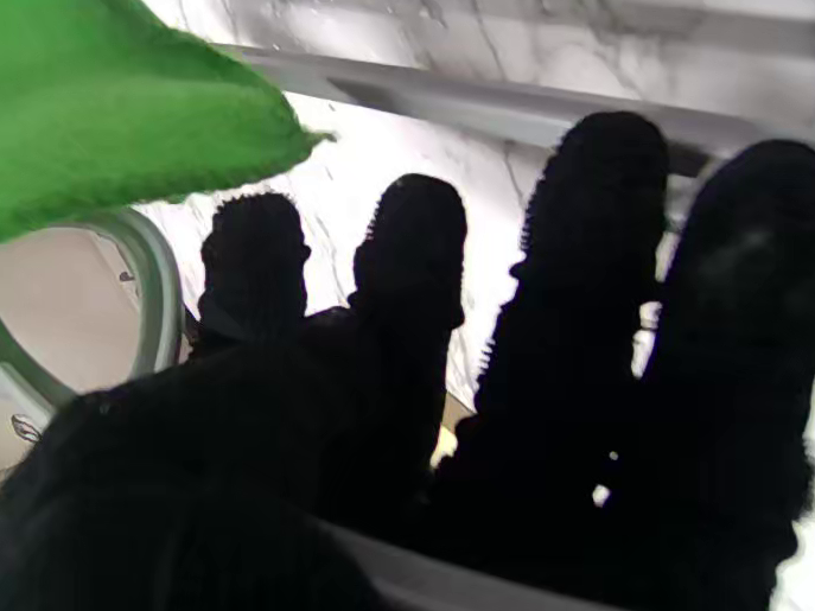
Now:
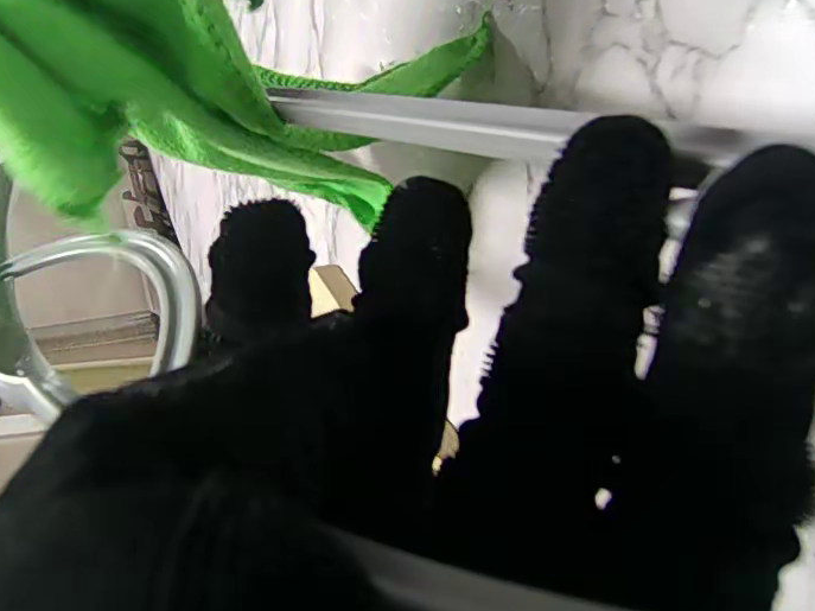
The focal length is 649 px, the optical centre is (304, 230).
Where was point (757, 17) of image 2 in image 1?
out of view
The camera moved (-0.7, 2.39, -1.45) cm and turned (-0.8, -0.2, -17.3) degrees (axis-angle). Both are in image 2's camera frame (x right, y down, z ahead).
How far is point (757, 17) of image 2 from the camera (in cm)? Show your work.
Same point in image 1: out of view, so can't triangulate
Depth by eye ~ 14.8 cm
